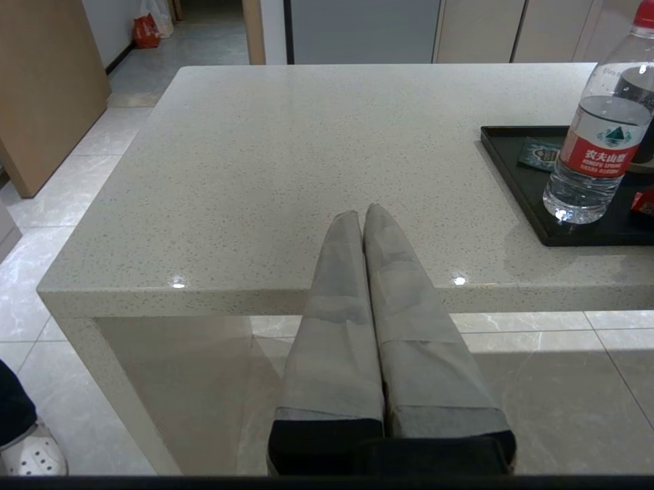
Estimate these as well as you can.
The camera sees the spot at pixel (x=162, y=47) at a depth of 455.7 cm.
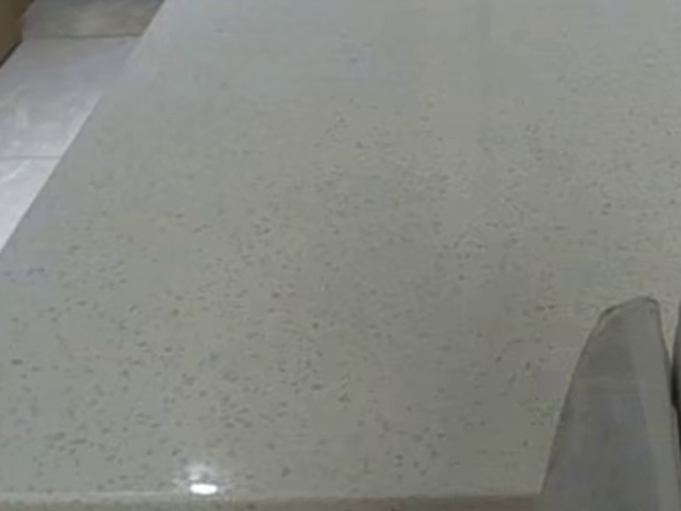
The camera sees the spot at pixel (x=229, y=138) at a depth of 68.2 cm.
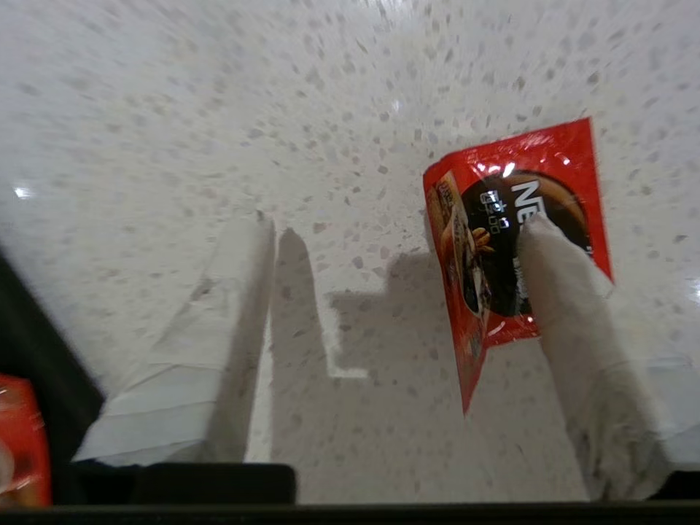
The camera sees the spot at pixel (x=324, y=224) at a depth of 15.1 cm.
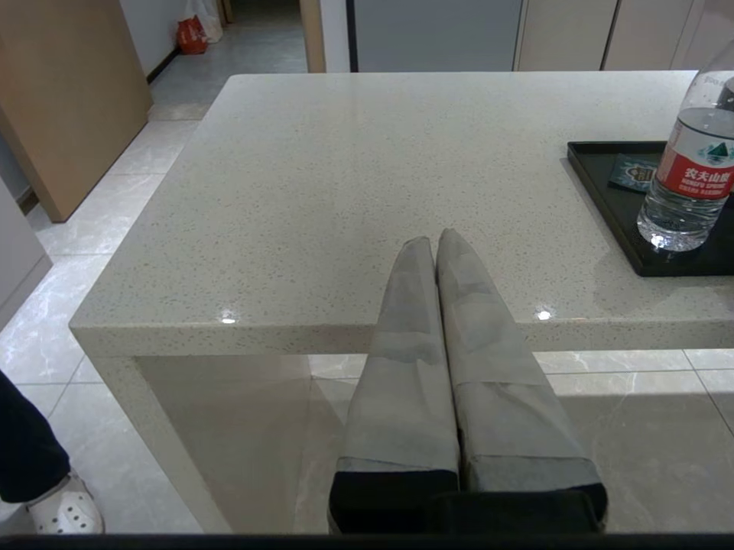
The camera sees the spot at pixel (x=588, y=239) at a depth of 51.2 cm.
